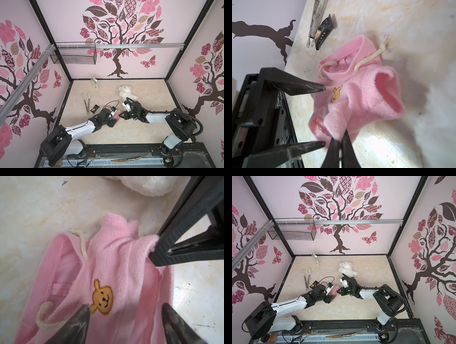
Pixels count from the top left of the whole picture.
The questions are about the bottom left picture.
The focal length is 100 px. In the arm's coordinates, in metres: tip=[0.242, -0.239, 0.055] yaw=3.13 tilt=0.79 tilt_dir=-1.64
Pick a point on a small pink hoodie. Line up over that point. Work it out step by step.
Small pink hoodie: pixel (119, 264)
Spot straight below the gripper: (123, 309)
Offset right in the picture ≈ -0.004 m
Offset up in the picture ≈ 0.041 m
Picture right, in the arm's axes = (cos(yaw), sin(yaw)) = (cos(3.13), sin(3.13)) = (-1.000, 0.012)
Picture up, in the arm's axes = (-sin(yaw), cos(yaw)) = (-0.012, -1.000)
Move = offset right * picture right + offset up * picture up = -0.004 * (-1.000, 0.012) + 0.041 * (-0.012, -1.000) = (0.004, -0.041) m
New position = tip + move = (0.242, -0.239) + (0.004, -0.041) = (0.246, -0.280) m
Length of the move = sqrt(0.004^2 + (-0.041)^2) = 0.041 m
Lined up before the move (within 0.02 m)? 0.041 >= 0.02, so no
